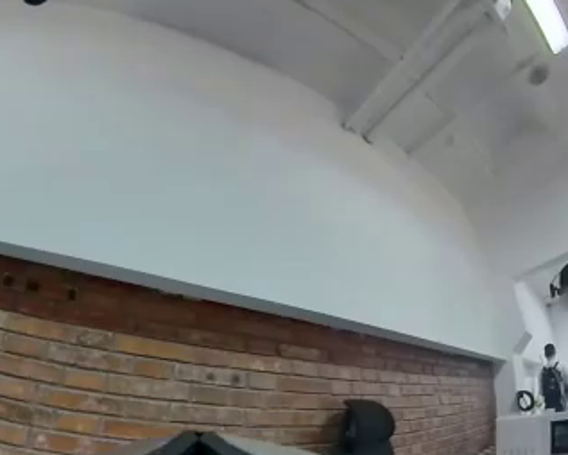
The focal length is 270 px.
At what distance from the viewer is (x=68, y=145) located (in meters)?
0.683

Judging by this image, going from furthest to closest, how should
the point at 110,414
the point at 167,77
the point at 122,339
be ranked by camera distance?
1. the point at 167,77
2. the point at 122,339
3. the point at 110,414

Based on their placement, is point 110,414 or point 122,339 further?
point 122,339

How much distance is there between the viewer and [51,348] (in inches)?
18.26

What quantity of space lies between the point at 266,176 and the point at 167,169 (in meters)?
0.392

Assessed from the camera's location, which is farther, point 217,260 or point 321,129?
point 321,129

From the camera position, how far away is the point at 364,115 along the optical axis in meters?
1.803

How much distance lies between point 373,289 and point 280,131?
834mm

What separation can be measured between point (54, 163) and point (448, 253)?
2.194 metres

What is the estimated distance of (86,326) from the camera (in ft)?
1.810

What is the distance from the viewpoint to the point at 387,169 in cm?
190.7

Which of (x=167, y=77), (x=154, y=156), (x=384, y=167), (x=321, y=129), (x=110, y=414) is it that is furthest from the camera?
(x=384, y=167)

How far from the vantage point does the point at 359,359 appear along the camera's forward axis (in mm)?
1062

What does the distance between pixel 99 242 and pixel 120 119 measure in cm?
53.0

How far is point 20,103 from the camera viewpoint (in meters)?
0.668

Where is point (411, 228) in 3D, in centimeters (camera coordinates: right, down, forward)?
(74.7, -1.6, 163.9)

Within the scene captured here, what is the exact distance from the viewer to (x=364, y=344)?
1.120 meters

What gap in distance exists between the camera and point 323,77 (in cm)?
194.9

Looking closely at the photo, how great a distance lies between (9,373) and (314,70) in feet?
7.455

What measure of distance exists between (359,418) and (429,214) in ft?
5.276

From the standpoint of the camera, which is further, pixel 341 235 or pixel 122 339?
pixel 341 235

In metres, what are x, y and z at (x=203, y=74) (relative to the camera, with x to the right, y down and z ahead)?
(-0.362, -0.802, 1.325)

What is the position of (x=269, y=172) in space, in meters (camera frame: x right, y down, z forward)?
(-0.053, -0.219, 1.120)
